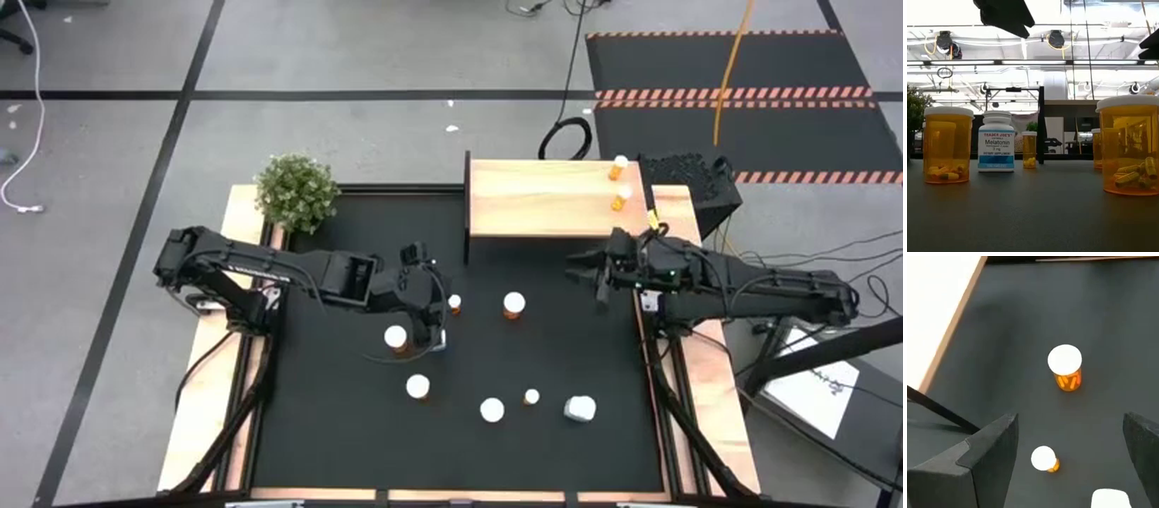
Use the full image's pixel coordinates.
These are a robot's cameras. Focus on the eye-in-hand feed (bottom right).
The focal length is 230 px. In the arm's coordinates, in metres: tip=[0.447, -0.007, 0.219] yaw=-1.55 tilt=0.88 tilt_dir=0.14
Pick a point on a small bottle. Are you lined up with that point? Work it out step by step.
Small bottle: at (1046, 458)
Spot straight below the gripper: (1082, 481)
Error right in the picture ≈ -0.039 m
Error up in the picture ≈ 0.019 m
Picture right, in the arm's axes = (cos(yaw), sin(yaw)) = (cos(-1.55), sin(-1.55)) = (0.021, -1.000)
Picture up, in the arm's axes = (-sin(yaw), cos(yaw)) = (1.000, 0.021)
Move = error right × picture right + error up × picture up = -0.039 × (0.021, -1.000) + 0.019 × (1.000, 0.021) = (0.018, 0.039) m
Target = tip + move = (0.447, -0.007) + (0.018, 0.039) = (0.465, 0.032) m
Length of the move = √(0.018² + 0.039²) = 0.043 m
Lined up (within 0.02 m)? 0.043 ≥ 0.02, so no
